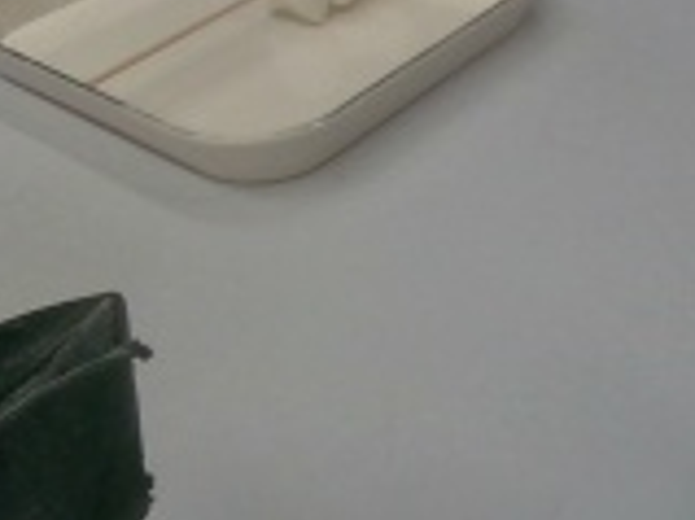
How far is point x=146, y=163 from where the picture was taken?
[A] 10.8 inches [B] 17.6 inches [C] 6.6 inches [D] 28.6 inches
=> [A] 10.8 inches
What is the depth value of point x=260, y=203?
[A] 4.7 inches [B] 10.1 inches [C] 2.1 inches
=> [B] 10.1 inches
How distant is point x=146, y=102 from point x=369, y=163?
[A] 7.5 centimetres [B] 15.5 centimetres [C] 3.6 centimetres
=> [A] 7.5 centimetres
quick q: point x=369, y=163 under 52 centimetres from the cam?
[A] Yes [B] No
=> [A] Yes
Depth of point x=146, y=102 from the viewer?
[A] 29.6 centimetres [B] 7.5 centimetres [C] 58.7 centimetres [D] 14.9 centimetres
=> [A] 29.6 centimetres
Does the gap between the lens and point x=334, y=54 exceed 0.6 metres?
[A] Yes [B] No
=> [B] No
